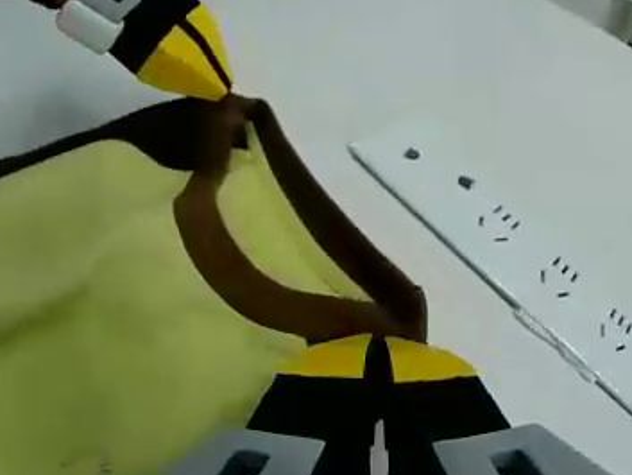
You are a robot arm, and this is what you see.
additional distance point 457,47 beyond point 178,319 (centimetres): 16.7
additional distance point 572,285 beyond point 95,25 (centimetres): 2.8
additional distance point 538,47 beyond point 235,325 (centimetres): 19.1
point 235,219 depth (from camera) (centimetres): 16.9
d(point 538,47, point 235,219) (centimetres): 38.4
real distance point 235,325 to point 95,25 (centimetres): 13.9
